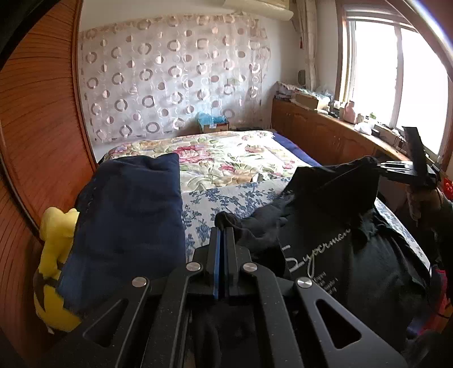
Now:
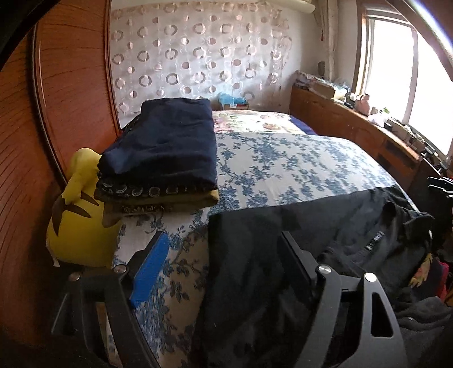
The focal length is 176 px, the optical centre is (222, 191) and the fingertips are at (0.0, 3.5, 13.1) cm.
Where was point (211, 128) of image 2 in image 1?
[177, 215]
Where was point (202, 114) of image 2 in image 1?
[165, 192]
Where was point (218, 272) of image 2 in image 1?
out of view
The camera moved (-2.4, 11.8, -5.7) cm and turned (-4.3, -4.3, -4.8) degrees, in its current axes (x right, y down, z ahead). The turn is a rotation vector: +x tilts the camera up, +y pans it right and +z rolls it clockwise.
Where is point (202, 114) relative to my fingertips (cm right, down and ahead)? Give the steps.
Match in image 1: (165, 192)
Lens distortion: too large to triangulate
Estimated depth: about 30.3 cm
Right of the camera: about -3.6 cm
Down from the camera: about -14.2 cm
From the fingertips = (right, down, depth) - fingertips = (-3.6, -14.2, 30.3) - (0.0, 3.5, 13.1) = (-3.6, -17.7, 17.2) cm
Would closing now pinch that exact spot? no
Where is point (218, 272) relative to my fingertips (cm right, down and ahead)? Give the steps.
Match in image 1: out of view, so can't triangulate
Estimated depth: about 15.7 cm
Right of the camera: about -0.3 cm
Down from the camera: about 7.9 cm
From the fingertips = (right, down, depth) - fingertips = (-0.3, 7.9, 15.7) - (0.0, 3.5, 13.1) = (-0.3, 4.4, 2.6) cm
Would closing now pinch that exact spot? no
